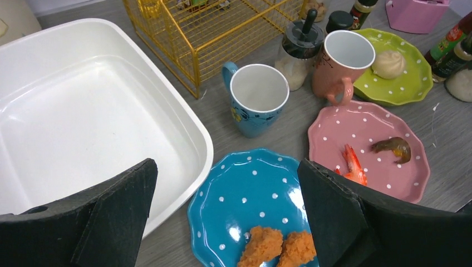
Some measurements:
the blue mug @ (256, 84) left/right from fingers: Right 1.4 inches
the pink mug @ (346, 58) left/right from fingers: Right 7.7 inches
the pink mug @ (346, 58) approach depth from the fingertips: 11.2 inches
gripper advance to level with the blue mug @ (256, 84): 8.2 inches
